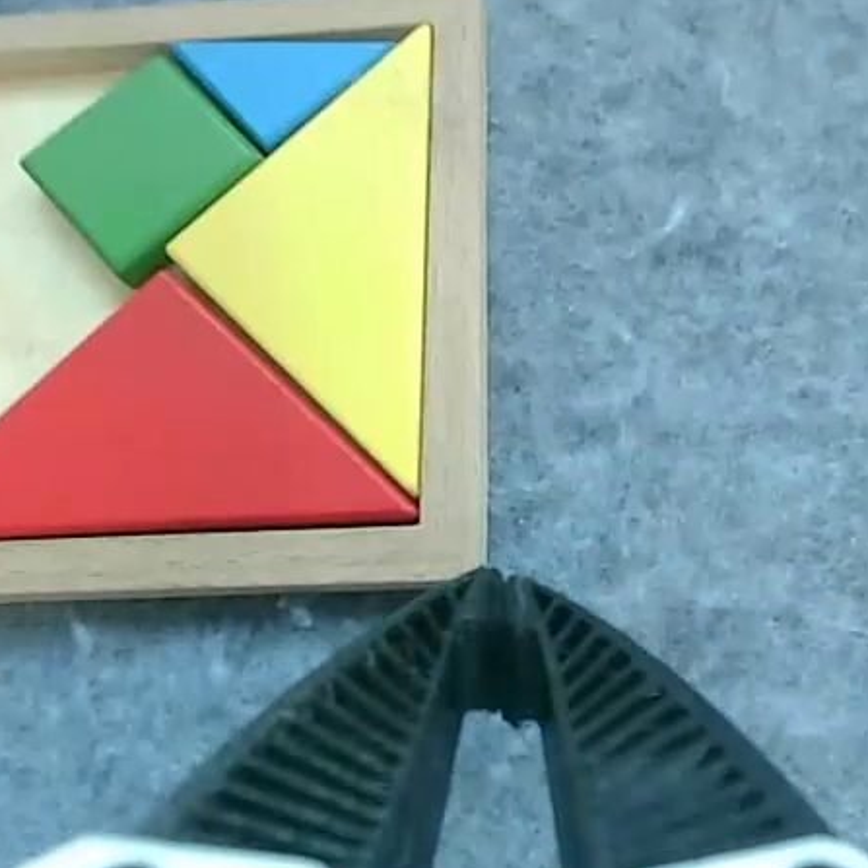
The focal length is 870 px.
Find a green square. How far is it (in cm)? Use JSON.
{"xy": [134, 167], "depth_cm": 16.3}
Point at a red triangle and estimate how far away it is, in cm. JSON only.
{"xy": [164, 428], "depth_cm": 14.8}
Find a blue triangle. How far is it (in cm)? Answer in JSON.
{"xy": [272, 84], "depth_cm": 16.8}
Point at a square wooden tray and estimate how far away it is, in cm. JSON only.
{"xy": [0, 80], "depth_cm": 17.9}
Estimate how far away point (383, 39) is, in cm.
17.3
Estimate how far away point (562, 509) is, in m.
0.150
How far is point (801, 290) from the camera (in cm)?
15.9
